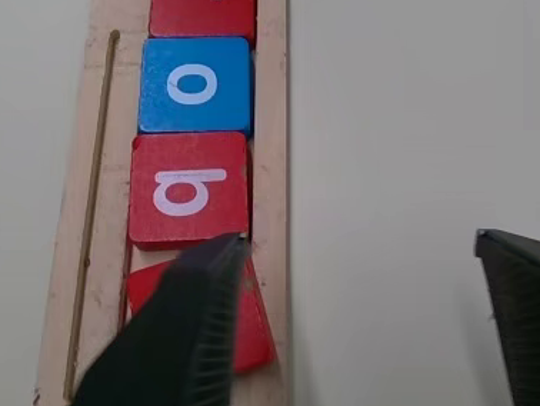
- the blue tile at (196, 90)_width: 3.0cm
